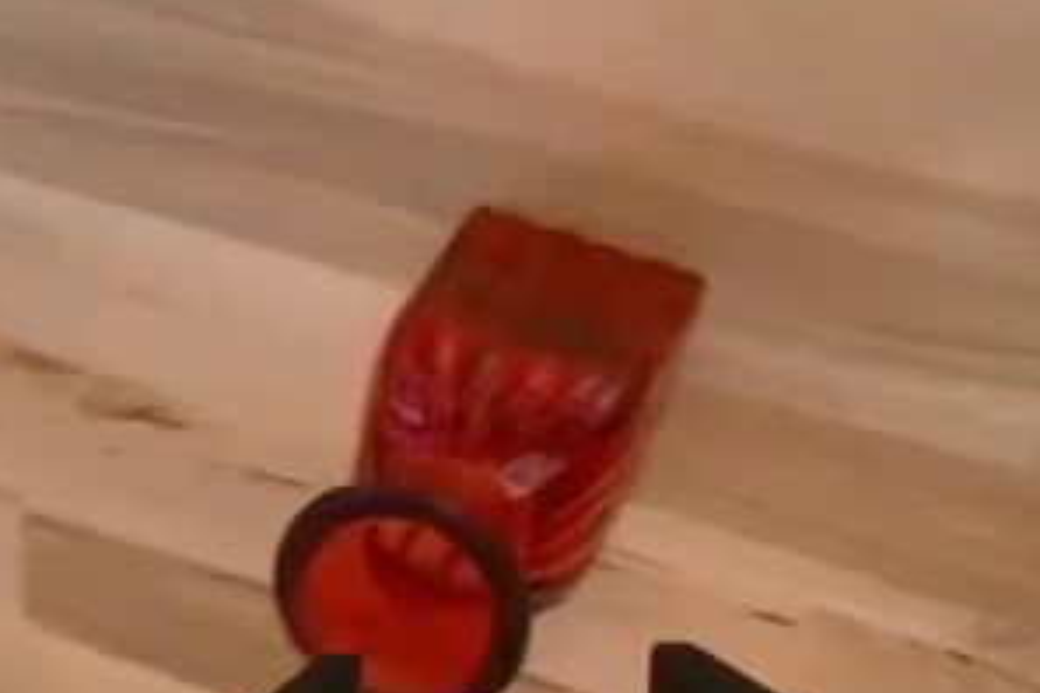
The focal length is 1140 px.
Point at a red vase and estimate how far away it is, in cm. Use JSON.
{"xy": [453, 540], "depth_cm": 15.3}
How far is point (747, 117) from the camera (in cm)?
21.7
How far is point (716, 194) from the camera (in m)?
0.23
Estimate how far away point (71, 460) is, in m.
0.31
